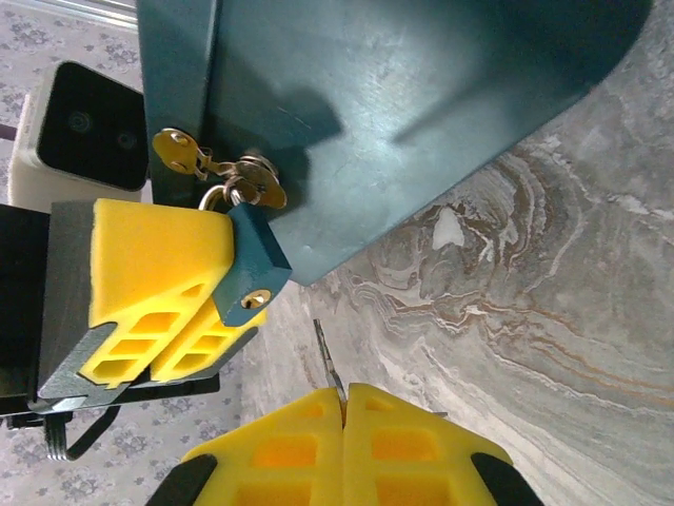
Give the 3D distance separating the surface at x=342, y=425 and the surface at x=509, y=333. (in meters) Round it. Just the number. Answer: 0.09
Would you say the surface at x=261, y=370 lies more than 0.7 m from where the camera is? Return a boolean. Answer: false
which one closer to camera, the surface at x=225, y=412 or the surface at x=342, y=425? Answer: surface at x=342, y=425
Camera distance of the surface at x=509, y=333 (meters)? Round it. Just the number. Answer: 0.14
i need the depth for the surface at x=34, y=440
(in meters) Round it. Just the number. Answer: 0.60
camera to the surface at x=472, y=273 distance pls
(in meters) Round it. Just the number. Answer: 0.16
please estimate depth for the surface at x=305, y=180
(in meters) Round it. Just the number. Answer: 0.11
